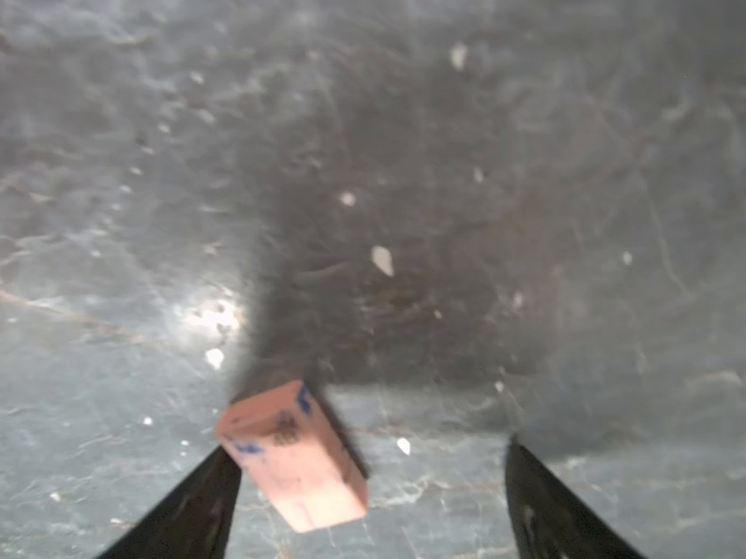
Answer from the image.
- range to the pink eraser at pixel (293, 465) from gripper tips: 25 mm.
